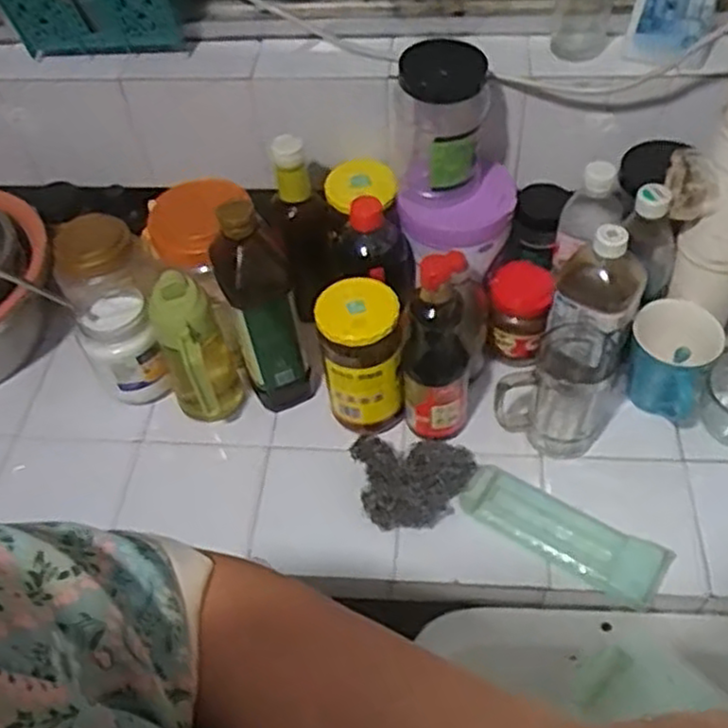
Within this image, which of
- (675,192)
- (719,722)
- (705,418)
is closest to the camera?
(719,722)

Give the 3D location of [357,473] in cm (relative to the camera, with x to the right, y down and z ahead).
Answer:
(-0.7, 11.8, 80.9)

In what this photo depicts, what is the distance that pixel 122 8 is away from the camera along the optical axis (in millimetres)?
783

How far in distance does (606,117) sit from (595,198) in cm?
9.6

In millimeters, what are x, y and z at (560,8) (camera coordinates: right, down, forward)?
(204, -371, 783)

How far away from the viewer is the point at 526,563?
2.443 feet

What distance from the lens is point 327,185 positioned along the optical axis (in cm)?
86.5

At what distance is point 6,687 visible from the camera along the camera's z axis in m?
0.250

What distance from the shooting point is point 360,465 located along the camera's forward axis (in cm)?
80.8

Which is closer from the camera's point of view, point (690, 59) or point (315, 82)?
point (690, 59)

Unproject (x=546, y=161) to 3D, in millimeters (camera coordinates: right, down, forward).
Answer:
(209, -232, 860)

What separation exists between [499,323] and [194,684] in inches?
23.20

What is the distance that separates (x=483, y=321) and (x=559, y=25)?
325 mm

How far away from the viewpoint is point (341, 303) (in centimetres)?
74.4

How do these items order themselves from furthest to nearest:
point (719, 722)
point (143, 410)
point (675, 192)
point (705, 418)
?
point (143, 410) → point (705, 418) → point (675, 192) → point (719, 722)

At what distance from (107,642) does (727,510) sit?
845 millimetres

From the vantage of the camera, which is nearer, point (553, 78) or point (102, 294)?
point (553, 78)

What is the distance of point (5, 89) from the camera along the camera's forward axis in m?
0.860

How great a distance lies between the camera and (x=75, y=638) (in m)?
0.297

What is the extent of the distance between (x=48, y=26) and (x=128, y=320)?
0.335 meters

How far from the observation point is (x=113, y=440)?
89.8 cm

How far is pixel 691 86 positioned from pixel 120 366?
2.224 ft

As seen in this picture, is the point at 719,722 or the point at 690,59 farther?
the point at 690,59
